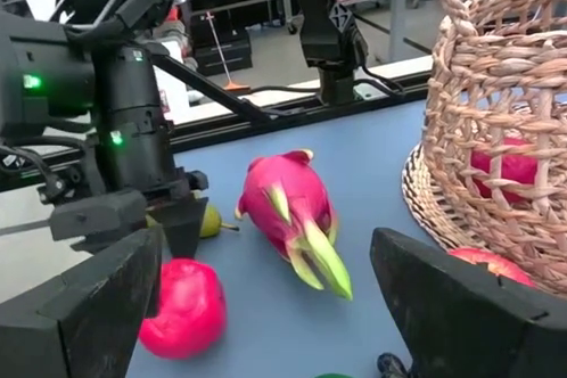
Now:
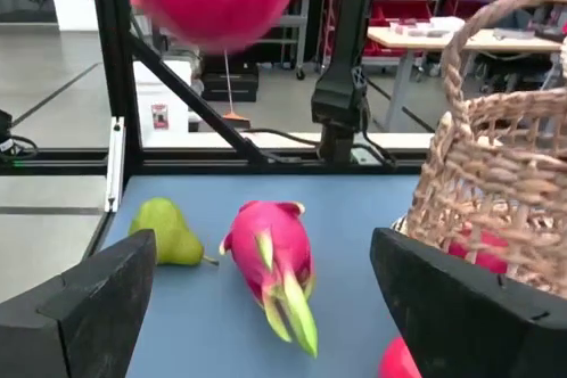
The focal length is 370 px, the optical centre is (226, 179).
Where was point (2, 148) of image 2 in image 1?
[7, 163]
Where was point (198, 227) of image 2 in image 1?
[212, 197]
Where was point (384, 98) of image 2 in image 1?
[382, 33]
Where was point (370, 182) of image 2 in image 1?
[379, 116]
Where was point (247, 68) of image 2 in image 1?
[236, 35]
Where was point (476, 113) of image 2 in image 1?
[479, 13]
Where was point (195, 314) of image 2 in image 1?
[224, 282]
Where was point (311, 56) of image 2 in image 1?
[298, 7]
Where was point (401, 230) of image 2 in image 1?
[419, 158]
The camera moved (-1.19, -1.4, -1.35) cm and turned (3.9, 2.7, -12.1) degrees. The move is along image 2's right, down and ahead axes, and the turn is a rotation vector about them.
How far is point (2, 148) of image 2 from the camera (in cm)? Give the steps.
Match in image 1: (7, 163)
Lens distortion: small
Corrected for the turn = (7, 163) rotated by (-3.9, -2.7, 12.1) degrees = (-10, 139)
Shift in x = -10 - 2 = -12 px
Pixels from centre = -10 - 226 = -236 px
Depth = (focal length × move right - pixels from centre × move ahead) / shift = (370 × (-1.19) - (-236) × (-1.35)) / (-12) = (-440.3 - 318.6) / (-12) = -758.9 / (-12) = 63.2 cm
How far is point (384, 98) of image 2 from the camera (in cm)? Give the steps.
Match in image 1: (382, 33)
Lens distortion: small
Corrected for the turn = (382, 33) rotated by (-3.9, -2.7, 12.1) degrees = (382, 96)
Shift in x = 382 - 384 = -2 px, too small to triangulate
Depth by eye ≈ 341.5 cm
